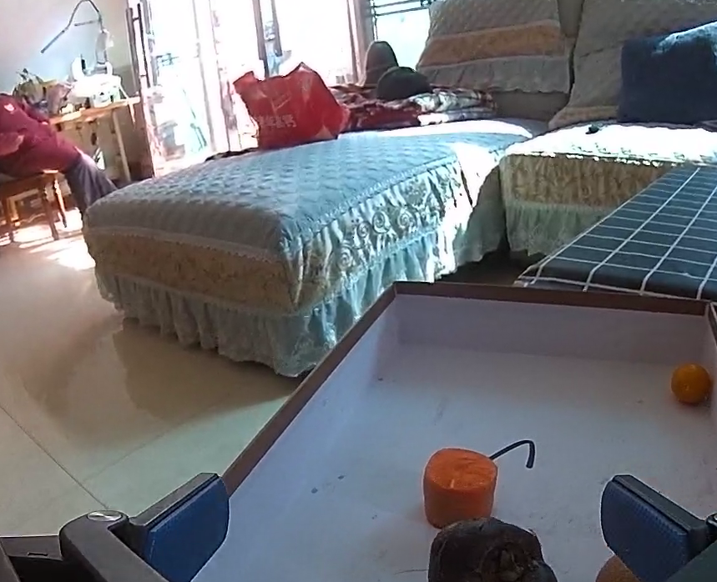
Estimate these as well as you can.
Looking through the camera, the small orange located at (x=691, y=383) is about 1.0 ft away.
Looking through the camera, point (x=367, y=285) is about 4.4 ft away.
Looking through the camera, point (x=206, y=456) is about 3.7 ft away.
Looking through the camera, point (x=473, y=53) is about 7.4 ft away.
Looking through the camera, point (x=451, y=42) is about 7.7 ft away.
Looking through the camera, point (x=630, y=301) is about 1.1 ft away.
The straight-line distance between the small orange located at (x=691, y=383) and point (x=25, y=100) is 13.2 ft.
